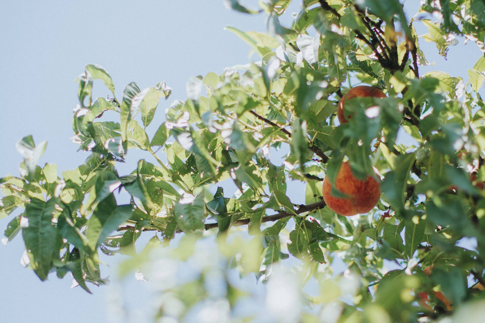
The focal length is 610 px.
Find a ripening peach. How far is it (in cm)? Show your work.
Pixel: (353, 191)
Opposite edges: (323, 189), (380, 194)
Size in the image = √((380 − 323)² + (194 − 189)²) = 57 px
Real size ≈ 6.4 cm
Depth = focal length × real size ÷ size in the image = 610 × 6.4 ÷ 57 = 68.5 cm
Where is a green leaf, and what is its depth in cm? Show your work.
Pixel: (40, 235)
Opposite edges: (38, 198), (41, 279)
Size in the image = √((41 − 38)² + (279 − 198)²) = 81 px
Real size ≈ 7.7 cm
Depth = focal length × real size ÷ size in the image = 610 × 7.7 ÷ 81 = 58.0 cm
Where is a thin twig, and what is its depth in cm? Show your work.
Pixel: (290, 134)
Opposite edges: (251, 110), (327, 159)
Size in the image = √((327 − 251)² + (159 − 110)²) = 90 px
Real size ≈ 10.1 cm
Depth = focal length × real size ÷ size in the image = 610 × 10.1 ÷ 90 = 68.5 cm
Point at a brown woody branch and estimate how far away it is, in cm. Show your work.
Pixel: (239, 222)
Opposite edges: (117, 231), (324, 205)
Size in the image = √((324 − 117)² + (231 − 205)²) = 209 px
Real size ≈ 25.0 cm
Depth = focal length × real size ÷ size in the image = 610 × 25.0 ÷ 209 = 73.0 cm
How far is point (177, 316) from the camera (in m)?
0.35
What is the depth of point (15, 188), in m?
0.64
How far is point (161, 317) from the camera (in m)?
0.36
